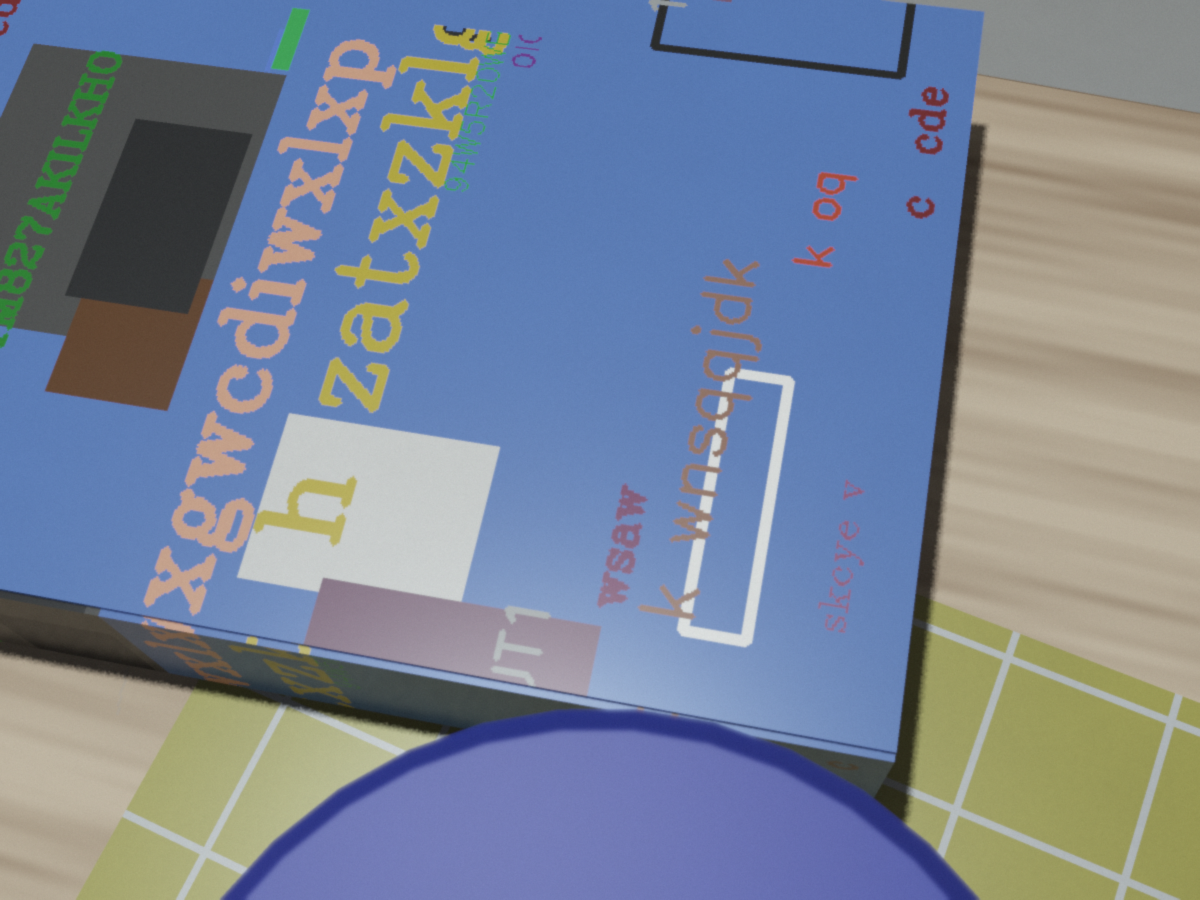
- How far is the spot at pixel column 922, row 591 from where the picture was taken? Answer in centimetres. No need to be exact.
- Approximately 22 centimetres.
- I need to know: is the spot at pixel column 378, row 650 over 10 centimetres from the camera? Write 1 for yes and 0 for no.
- 1
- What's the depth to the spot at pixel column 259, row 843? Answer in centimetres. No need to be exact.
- Approximately 21 centimetres.
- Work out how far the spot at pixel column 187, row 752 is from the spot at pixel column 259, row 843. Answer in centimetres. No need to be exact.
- Approximately 2 centimetres.
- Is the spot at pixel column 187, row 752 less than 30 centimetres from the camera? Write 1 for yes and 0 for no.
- 1
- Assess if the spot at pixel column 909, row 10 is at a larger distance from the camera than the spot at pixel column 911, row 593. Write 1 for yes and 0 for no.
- 1
